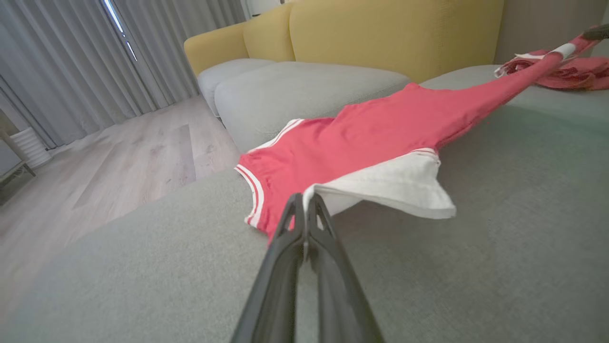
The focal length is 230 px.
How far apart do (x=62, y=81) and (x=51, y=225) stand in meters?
2.479

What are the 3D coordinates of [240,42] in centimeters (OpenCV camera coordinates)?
(-66.0, -144.7, 238.3)

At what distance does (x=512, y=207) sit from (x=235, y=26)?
2.850 m

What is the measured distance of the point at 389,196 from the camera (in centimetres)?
13.1

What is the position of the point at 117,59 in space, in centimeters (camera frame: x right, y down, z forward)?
(-226.8, -147.4, 271.0)

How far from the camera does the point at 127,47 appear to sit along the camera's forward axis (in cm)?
270.2

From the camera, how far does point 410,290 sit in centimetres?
17.4

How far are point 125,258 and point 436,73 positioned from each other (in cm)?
89.0

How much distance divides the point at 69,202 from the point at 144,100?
2.154 metres

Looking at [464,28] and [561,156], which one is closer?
[561,156]

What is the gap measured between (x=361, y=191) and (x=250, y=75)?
1244mm

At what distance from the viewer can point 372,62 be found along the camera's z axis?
914 millimetres

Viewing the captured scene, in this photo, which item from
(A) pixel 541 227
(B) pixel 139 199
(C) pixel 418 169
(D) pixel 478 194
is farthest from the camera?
(B) pixel 139 199

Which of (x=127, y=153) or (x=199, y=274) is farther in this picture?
(x=127, y=153)

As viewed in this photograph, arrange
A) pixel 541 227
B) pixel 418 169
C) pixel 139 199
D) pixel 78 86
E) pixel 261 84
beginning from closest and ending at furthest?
pixel 418 169, pixel 541 227, pixel 261 84, pixel 139 199, pixel 78 86

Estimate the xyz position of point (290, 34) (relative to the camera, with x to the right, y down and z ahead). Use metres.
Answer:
(-0.087, -0.937, 1.465)

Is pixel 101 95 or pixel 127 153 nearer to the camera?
pixel 127 153

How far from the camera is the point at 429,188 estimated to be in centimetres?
14.4

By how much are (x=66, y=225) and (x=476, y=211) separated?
1666mm

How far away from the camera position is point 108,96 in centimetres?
282.8

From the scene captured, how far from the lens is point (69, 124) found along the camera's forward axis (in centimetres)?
276.2

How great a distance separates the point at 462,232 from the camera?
7.88 inches

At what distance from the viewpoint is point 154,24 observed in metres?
2.707
